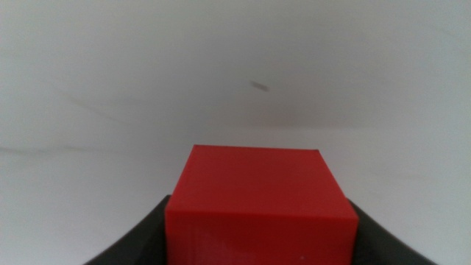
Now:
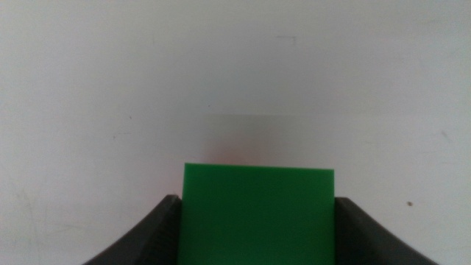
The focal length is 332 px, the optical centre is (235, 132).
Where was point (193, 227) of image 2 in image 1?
moved
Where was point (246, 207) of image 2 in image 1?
moved
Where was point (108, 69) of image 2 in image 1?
out of view
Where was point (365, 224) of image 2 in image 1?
on the gripper
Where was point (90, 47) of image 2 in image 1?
out of view
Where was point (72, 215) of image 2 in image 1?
out of view
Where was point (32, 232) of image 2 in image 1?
out of view
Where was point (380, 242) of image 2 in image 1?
on the gripper
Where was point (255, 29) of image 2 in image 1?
out of view
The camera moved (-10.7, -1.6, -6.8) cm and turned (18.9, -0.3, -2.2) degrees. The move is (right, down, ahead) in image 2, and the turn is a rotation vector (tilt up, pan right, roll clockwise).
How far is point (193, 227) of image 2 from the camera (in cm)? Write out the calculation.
Match in image 1: it moved, so can't triangulate
Depth by eye ≈ 11.4 cm
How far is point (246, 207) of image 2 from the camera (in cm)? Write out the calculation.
Match in image 1: it moved, so can't triangulate
Depth by eye ≈ 11.5 cm
